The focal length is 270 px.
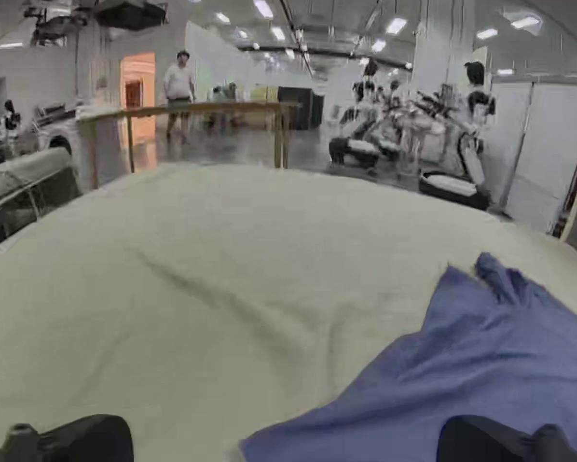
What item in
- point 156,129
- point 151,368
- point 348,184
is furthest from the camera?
point 156,129

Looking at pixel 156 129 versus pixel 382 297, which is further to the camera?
pixel 156 129

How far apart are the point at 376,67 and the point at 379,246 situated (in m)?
3.83

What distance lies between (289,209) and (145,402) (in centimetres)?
52.9

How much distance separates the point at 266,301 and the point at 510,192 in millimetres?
3701

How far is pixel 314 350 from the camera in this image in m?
0.27

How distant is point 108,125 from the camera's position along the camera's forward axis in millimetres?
2110

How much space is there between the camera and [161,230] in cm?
51.5

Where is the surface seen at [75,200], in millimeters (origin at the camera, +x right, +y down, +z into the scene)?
(-670, -131, 708)

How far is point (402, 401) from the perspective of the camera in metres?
0.21

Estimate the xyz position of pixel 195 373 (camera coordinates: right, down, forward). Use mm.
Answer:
(-91, 134, 227)

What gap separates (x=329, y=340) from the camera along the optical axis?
0.28 metres

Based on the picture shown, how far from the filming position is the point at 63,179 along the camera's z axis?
55.53 inches

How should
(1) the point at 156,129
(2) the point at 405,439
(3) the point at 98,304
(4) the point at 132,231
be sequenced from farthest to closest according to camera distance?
(1) the point at 156,129, (4) the point at 132,231, (3) the point at 98,304, (2) the point at 405,439

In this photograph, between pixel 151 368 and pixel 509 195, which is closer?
pixel 151 368

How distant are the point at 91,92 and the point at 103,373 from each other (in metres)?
8.06

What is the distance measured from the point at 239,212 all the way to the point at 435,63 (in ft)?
20.21

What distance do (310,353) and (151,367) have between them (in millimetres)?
166

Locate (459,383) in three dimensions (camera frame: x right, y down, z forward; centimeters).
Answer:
(19.1, 15.7, 22.8)

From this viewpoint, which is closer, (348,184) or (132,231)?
(132,231)

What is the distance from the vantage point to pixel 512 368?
0.792 feet

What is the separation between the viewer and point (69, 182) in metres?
1.45

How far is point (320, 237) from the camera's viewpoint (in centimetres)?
53.0
